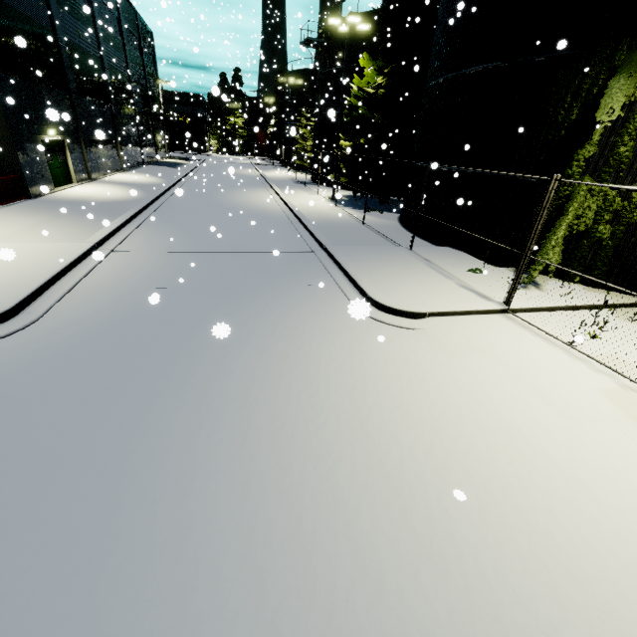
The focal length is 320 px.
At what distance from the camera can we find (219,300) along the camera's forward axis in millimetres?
7609

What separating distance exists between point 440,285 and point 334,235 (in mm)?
6909

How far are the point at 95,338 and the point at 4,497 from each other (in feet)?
10.1

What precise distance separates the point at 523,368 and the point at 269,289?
19.4 feet

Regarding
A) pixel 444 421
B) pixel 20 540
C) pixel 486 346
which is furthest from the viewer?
pixel 486 346

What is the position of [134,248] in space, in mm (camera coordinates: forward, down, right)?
(10539, -2322, -6076)

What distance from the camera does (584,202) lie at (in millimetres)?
9203

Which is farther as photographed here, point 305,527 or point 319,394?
point 319,394

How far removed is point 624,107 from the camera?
8.17m

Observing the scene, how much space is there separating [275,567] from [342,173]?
3018 cm

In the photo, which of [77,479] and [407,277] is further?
[407,277]

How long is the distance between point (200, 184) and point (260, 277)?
21.0m

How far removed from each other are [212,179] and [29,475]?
30702mm

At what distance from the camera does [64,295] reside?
7188 mm

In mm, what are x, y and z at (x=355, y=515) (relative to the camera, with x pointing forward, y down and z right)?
(3355, 2071, 393)

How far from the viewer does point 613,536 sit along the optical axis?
3361 millimetres

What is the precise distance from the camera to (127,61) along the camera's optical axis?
3150cm

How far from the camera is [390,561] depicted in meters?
2.99

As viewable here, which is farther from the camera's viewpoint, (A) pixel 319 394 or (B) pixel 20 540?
(A) pixel 319 394

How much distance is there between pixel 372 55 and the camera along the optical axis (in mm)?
23984

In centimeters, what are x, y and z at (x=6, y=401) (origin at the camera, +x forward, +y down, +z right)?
(437, 114, -428)

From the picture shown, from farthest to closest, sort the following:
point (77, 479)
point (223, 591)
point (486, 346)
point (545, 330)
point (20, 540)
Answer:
point (545, 330), point (486, 346), point (77, 479), point (20, 540), point (223, 591)

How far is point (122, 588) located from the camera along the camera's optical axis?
8.78 feet
